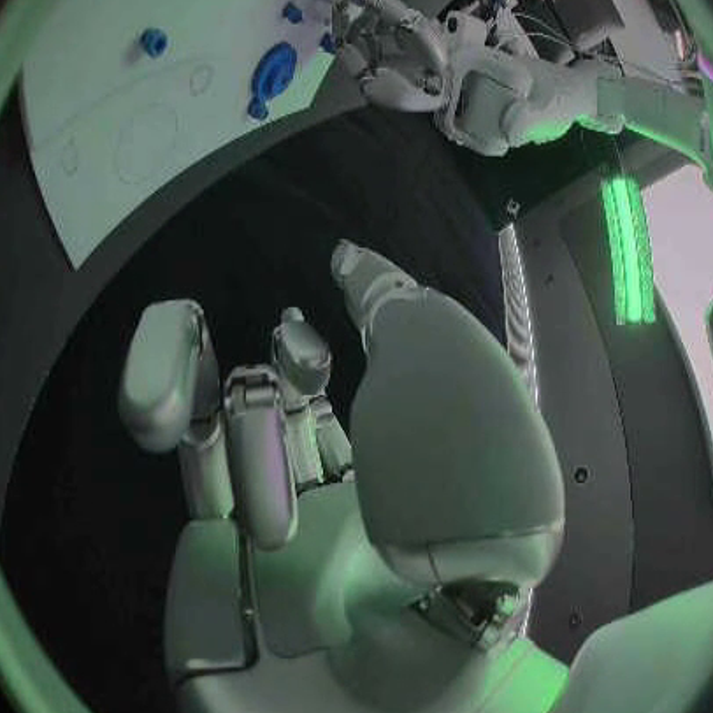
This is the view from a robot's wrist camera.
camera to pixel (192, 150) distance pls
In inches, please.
6.7 inches.
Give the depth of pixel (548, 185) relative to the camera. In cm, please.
That's 196.9 centimetres.
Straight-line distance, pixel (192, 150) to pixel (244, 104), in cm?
Approximately 7.4 centimetres.
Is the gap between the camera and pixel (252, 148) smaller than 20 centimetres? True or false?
false
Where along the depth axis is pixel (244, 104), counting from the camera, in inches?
Roughly 7.5 inches.
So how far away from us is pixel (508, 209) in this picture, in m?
It's 2.421 metres away.
